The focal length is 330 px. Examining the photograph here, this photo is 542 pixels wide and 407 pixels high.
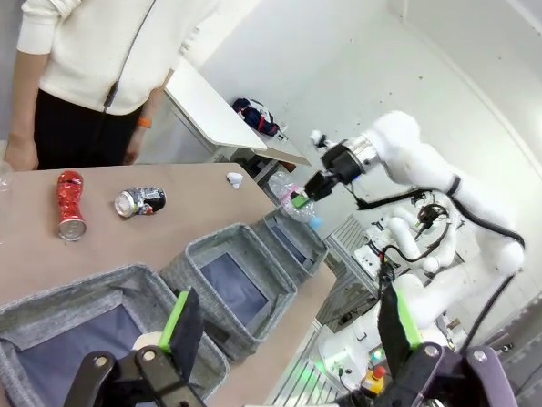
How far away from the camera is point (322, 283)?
1077 millimetres

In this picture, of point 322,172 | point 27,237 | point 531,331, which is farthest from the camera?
point 531,331

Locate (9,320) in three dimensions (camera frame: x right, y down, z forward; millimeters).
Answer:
(-312, 137, 286)

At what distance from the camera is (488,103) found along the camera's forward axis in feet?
9.877

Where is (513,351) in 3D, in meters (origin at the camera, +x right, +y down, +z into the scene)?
(2.586, 1.568, 2.580)

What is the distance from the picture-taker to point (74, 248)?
482 millimetres

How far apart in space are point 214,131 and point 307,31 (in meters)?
1.938

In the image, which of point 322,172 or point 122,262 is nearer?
point 122,262

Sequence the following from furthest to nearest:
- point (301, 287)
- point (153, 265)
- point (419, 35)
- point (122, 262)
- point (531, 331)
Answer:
1. point (419, 35)
2. point (531, 331)
3. point (301, 287)
4. point (153, 265)
5. point (122, 262)

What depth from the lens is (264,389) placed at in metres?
0.563

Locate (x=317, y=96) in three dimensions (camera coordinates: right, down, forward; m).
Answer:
(0.553, -1.274, 3.786)

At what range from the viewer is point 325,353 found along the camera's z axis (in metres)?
0.995

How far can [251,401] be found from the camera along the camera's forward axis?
0.522m

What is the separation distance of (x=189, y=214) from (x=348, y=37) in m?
3.394

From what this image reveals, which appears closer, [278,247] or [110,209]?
[110,209]

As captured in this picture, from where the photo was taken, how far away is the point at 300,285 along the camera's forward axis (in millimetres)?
881

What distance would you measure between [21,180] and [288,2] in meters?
2.384

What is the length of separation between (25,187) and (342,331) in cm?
98.5

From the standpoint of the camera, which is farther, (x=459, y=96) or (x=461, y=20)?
(x=459, y=96)

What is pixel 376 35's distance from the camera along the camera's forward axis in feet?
11.283

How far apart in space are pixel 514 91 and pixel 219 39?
2710 millimetres

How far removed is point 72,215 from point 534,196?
406.1cm

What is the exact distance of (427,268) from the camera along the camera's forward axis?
1811mm
